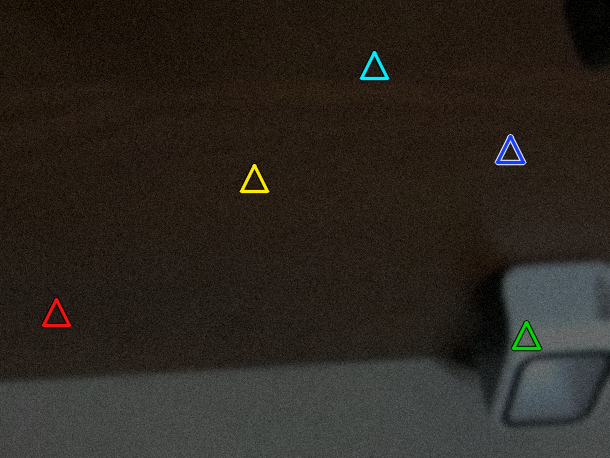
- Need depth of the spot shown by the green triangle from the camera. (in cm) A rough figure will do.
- 47 cm
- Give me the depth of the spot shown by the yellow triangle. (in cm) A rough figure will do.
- 39 cm
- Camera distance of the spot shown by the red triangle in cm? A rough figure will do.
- 49 cm
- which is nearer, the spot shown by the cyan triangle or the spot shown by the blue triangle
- the spot shown by the cyan triangle
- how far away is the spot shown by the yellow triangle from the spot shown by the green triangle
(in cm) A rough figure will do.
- 22 cm
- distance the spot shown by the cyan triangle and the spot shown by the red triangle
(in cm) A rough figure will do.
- 31 cm
